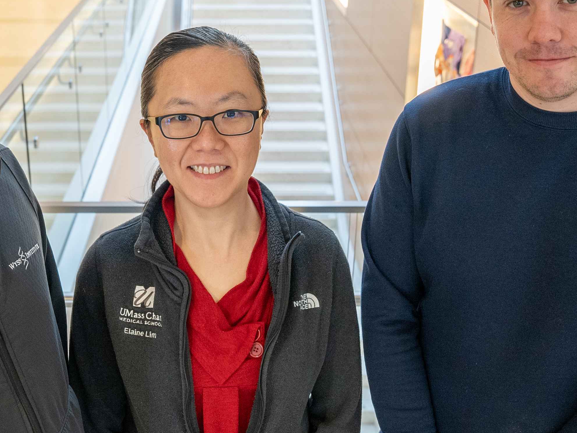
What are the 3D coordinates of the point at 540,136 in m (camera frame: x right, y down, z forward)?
(0.48, -0.15, 1.55)

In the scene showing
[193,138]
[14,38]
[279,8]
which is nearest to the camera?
[193,138]

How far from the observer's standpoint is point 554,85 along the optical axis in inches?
57.9

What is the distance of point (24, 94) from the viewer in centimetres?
427

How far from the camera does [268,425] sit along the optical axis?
4.89 feet

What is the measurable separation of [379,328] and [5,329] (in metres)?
0.76

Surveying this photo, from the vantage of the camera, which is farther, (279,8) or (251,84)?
(279,8)

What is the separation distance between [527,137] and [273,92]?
11087 mm

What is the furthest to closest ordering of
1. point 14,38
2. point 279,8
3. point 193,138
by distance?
1. point 279,8
2. point 14,38
3. point 193,138

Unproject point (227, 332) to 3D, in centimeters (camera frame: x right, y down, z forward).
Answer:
(-12, 23, 149)

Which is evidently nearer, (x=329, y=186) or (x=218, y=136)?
(x=218, y=136)

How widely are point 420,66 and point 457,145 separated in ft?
17.8

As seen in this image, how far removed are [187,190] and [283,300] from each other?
282 millimetres

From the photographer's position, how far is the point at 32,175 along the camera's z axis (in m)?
4.57

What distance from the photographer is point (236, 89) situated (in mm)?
1462

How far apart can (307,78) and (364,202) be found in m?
10.5

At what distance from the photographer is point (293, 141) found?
1177 cm

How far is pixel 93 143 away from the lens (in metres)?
7.31

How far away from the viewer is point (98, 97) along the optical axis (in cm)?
784

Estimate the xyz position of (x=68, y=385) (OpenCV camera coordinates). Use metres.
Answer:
(-0.44, 0.34, 1.50)

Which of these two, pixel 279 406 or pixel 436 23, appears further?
pixel 436 23

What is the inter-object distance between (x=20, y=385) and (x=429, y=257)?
847 mm

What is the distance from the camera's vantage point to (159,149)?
1.47 meters
